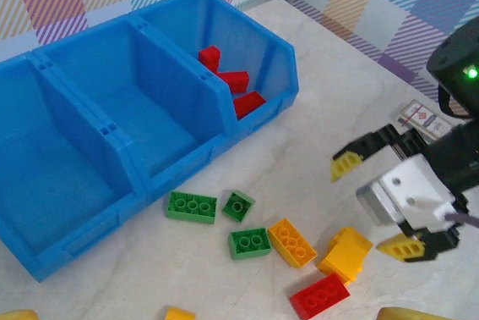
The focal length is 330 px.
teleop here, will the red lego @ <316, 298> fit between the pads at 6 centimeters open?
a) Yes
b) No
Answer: a
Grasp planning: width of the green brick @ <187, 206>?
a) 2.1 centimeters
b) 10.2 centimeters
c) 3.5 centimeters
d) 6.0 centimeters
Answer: c
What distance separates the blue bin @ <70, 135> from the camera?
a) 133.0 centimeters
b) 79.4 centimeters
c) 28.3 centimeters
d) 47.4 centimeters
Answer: d
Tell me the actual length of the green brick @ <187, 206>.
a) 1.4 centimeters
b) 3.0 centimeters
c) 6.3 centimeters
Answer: c
